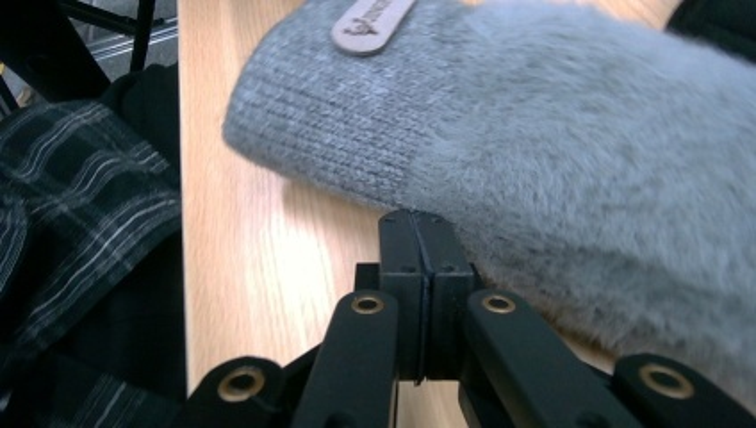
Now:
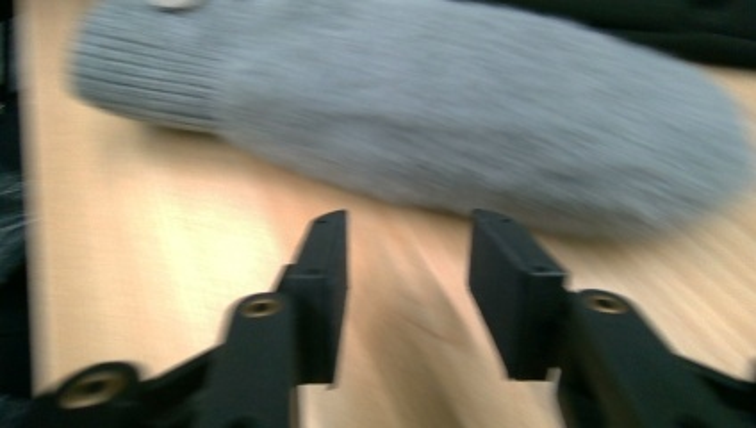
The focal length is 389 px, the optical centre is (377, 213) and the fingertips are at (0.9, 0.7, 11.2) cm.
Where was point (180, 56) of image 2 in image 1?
[367, 121]
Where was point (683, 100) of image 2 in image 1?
out of view
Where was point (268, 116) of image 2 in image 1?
[477, 224]
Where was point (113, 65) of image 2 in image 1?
[281, 122]
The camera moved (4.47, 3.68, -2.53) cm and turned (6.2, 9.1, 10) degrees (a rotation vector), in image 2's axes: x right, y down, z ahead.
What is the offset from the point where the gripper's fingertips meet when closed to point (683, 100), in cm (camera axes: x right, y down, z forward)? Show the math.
Same point in image 1: out of view, so can't triangulate
Estimated depth ≈ 11.1 cm
Right of the camera = (x − centre x) × depth ÷ focal length = (683 − 377) × 11.1 ÷ 389 = 8.7 cm
Down from the camera = (y − centre y) × depth ÷ focal length = (100 − 213) × 11.1 ÷ 389 = -3.2 cm
From the fingertips = (right, down, depth) − fingertips = (8.7, -3.2, 11.1) − (0.9, 0.7, 11.2) = (7.8, -3.9, -0.1) cm
Between the fingers? no
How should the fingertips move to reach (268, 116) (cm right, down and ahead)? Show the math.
Same point in image 1: (477, 224)
Lens distortion: small
Corrected for the turn = (477, 224) rotated by (-6.2, -9.1, -10) degrees = (418, 253)
Parallax in x = 418 − 268 = 150 px
Pixels from centre = 418 − 377 = 41 px
Depth = (focal length × move right − pixels from centre × move ahead) ÷ parallax = (389 × 4.47 − 41 × (-2.53)) ÷ 150 = (1738.83 − (-103.73)) ÷ 150 = 1842.56 ÷ 150 = 12.3 cm
Right of the camera = (x − centre x) × depth ÷ focal length = (268 − 377) × 12.3 ÷ 389 = -3.4 cm
Down from the camera = (y − centre y) × depth ÷ focal length = (116 − 213) × 12.3 ÷ 389 = -3.1 cm
From the fingertips = (right, down, depth) − fingertips = (-3.4, -3.1, 12.3) − (0.9, 0.7, 11.2) = (-4.3, -3.8, 1.1) cm
Between the fingers? no
